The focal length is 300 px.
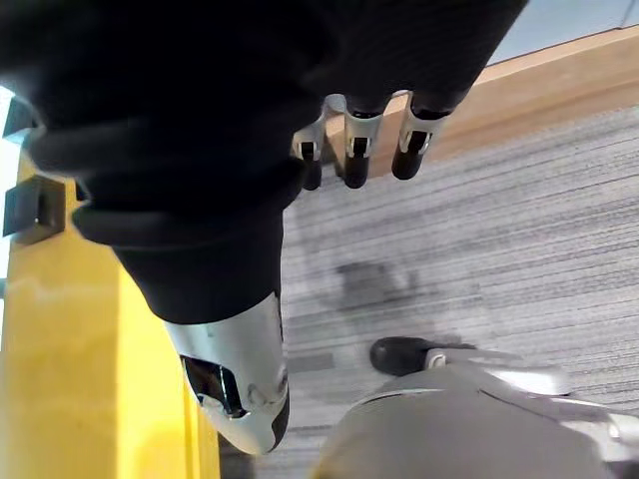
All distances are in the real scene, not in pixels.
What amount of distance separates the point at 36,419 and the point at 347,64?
72.0 centimetres

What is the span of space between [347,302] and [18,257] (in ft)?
2.123

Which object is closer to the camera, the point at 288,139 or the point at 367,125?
the point at 288,139

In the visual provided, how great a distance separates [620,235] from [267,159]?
65.8 centimetres

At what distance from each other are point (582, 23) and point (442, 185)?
28.3 centimetres

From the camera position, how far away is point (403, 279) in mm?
573

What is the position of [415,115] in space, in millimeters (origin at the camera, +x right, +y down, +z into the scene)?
(41, -53, 121)

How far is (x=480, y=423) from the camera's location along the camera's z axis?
0.551 ft

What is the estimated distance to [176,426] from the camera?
0.426 meters

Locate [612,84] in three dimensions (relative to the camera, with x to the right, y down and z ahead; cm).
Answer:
(45.6, -25.0, 45.2)

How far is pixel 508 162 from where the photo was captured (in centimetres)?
55.4

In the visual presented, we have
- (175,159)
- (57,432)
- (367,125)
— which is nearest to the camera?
(175,159)

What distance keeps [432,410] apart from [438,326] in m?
0.391

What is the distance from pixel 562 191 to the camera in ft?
1.704

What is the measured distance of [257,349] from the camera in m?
0.087

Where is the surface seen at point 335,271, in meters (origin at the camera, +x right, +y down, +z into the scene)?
(0.049, 0.046, 0.618)

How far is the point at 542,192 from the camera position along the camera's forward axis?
0.528m

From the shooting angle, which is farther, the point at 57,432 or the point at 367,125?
the point at 57,432

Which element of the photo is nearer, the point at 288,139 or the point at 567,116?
the point at 288,139

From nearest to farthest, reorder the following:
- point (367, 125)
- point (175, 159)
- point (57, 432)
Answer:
point (175, 159) < point (367, 125) < point (57, 432)

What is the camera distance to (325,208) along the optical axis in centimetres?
65.2

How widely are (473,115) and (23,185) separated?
2.660 ft

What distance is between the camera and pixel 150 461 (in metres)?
0.427
